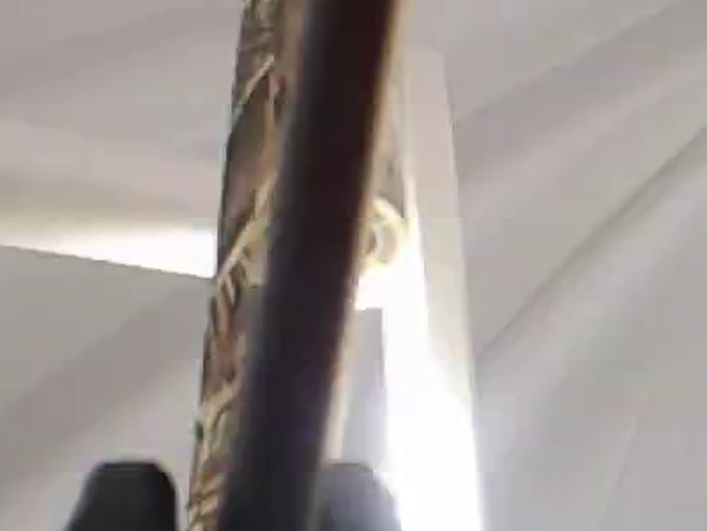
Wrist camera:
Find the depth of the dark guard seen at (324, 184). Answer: 9.7 centimeters.
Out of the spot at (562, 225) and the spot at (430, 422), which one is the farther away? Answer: The spot at (562, 225).
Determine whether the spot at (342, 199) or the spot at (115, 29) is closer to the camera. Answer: The spot at (342, 199).
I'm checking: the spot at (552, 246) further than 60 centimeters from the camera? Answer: Yes.
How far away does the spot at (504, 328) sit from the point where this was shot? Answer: 128.9 centimeters.
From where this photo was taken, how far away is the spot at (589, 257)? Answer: 128.8 centimeters.
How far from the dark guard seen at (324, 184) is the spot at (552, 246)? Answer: 118.8 centimeters.
